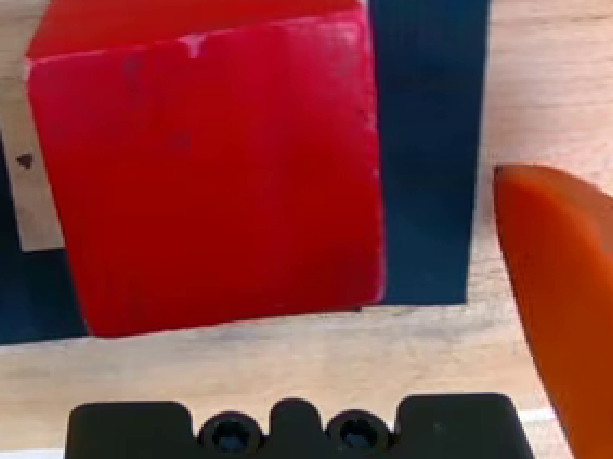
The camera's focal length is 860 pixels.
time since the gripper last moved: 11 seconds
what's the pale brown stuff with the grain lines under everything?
a wooden surface

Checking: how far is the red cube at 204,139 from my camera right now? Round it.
Somewhere near 4 inches.

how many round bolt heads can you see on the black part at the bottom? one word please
two

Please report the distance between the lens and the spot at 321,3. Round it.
Estimated at 4 inches.

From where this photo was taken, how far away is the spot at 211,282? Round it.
4 inches from the camera.

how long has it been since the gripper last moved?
it's been 11 seconds since the gripper last moved.

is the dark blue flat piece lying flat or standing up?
lying flat

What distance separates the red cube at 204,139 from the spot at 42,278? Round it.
Close to 3 inches.

